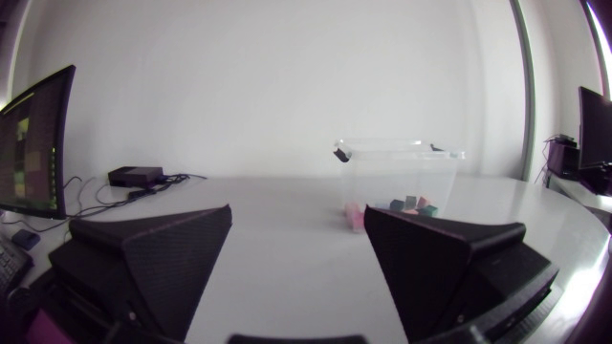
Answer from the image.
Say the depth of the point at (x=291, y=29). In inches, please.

27.7

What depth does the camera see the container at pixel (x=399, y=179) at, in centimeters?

38.5

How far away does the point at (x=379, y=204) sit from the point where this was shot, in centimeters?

40.3

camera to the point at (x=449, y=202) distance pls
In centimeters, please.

52.5

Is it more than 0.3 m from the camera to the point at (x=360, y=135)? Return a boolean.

true

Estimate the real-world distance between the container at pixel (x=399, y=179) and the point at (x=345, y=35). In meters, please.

0.596

